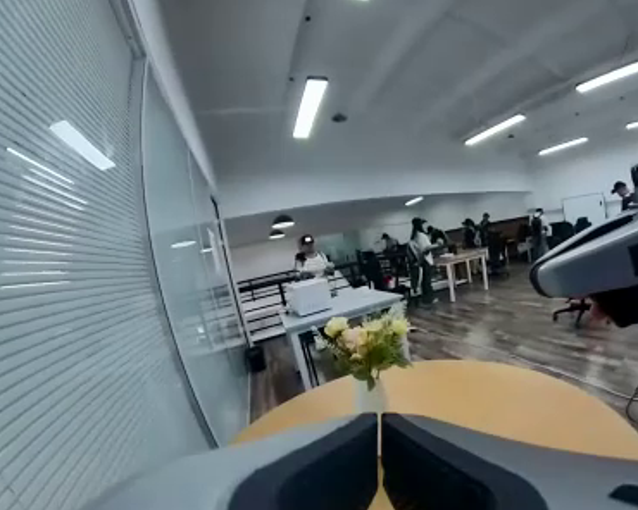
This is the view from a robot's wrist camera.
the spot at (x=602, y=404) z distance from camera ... 31 centimetres
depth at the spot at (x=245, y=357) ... 320 centimetres
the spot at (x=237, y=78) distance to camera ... 307 centimetres
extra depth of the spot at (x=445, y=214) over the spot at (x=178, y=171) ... 326 centimetres
